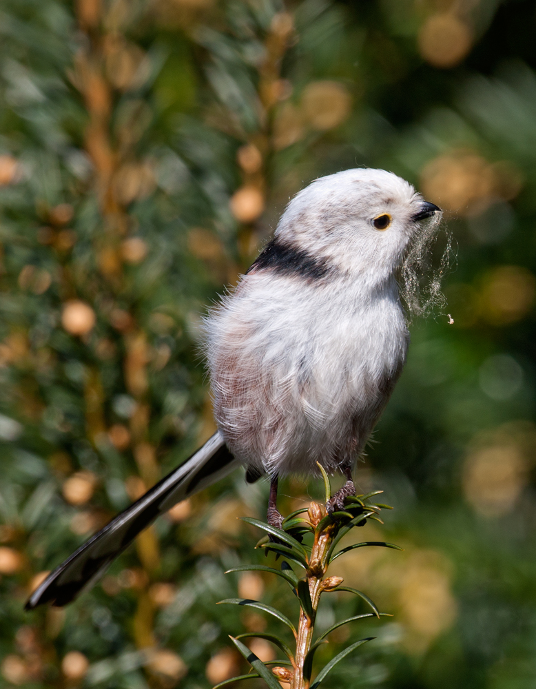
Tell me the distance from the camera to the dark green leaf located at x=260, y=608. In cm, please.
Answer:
22.7 centimeters
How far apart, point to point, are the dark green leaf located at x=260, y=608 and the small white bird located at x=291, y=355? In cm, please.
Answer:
8.5 centimeters
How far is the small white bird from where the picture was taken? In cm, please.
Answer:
29.4 centimeters
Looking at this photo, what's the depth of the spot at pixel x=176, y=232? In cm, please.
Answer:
33.7 centimeters
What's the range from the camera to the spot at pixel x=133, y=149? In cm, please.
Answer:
33.0 centimeters
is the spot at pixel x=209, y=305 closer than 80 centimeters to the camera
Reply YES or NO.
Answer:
YES
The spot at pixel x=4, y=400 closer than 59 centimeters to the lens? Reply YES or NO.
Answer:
YES
